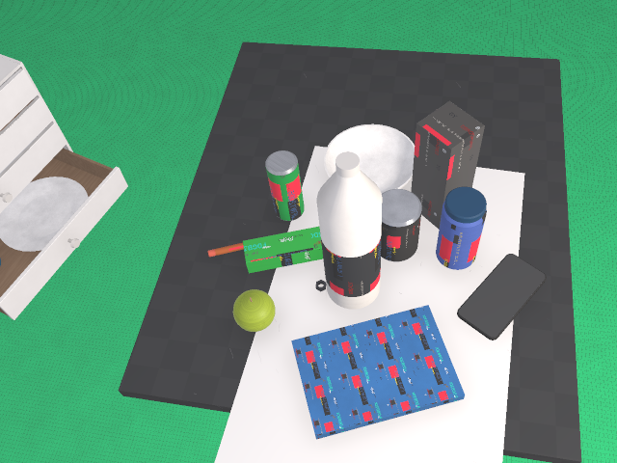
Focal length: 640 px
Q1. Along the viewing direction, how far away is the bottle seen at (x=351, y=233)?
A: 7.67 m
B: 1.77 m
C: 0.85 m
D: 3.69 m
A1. C

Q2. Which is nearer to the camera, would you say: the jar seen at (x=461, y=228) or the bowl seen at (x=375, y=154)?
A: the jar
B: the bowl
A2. A

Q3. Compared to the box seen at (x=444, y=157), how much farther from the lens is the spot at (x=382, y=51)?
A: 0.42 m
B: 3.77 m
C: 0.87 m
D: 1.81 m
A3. A

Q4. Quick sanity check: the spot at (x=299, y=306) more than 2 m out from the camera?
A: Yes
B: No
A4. B

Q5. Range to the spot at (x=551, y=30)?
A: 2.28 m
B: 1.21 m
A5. A

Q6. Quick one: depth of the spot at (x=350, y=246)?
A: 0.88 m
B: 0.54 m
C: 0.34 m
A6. A

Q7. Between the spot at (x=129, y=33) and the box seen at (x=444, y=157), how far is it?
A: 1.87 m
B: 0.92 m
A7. A

